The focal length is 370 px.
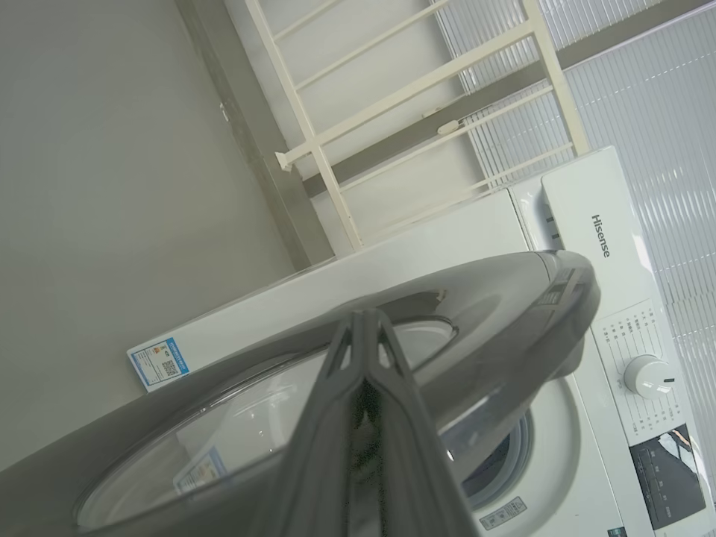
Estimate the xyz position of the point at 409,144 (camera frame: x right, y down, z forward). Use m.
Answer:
(0.169, -0.404, 1.211)

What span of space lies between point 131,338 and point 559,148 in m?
1.17

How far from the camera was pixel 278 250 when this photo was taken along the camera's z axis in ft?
4.00

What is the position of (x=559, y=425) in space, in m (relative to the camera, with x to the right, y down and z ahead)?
(0.266, 0.208, 0.462)

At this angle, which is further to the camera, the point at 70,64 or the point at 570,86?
the point at 570,86

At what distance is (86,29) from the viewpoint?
30.63 inches

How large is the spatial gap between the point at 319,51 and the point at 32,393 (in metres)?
1.19

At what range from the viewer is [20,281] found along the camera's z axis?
527mm

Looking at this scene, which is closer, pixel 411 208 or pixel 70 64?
pixel 70 64

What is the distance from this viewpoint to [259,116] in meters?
1.30

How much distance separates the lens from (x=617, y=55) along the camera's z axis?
1012 mm

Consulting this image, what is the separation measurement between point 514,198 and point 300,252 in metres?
0.92

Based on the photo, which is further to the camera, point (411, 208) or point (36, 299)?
point (411, 208)

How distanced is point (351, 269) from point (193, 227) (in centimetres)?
59.3

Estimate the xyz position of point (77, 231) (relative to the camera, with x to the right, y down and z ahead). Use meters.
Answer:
(-0.484, -0.064, 0.630)

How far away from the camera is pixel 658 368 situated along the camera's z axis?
412 mm

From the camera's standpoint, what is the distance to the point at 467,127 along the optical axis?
1.14 meters

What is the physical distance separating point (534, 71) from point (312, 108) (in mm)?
694

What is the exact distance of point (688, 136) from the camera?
39.47 inches

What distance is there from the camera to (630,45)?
1.00 metres

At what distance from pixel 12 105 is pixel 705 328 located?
1.80 meters
